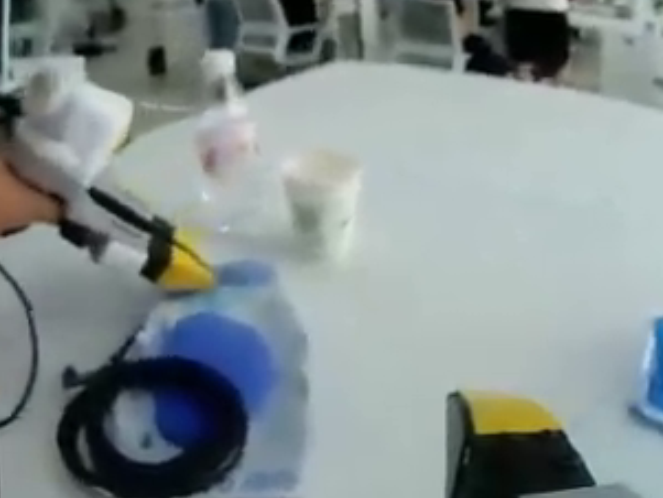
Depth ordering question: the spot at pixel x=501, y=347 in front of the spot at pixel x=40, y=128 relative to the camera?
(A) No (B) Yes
(A) No
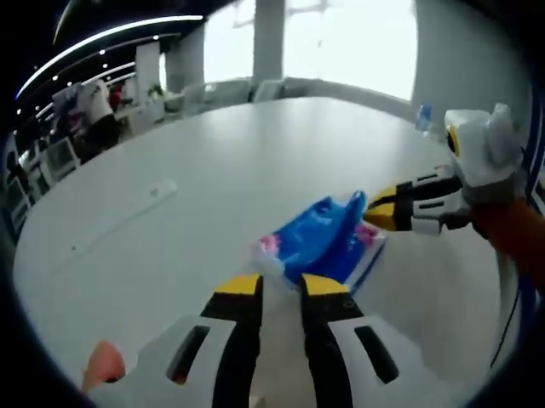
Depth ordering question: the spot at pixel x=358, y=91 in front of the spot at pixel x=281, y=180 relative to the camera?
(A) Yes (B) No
(B) No
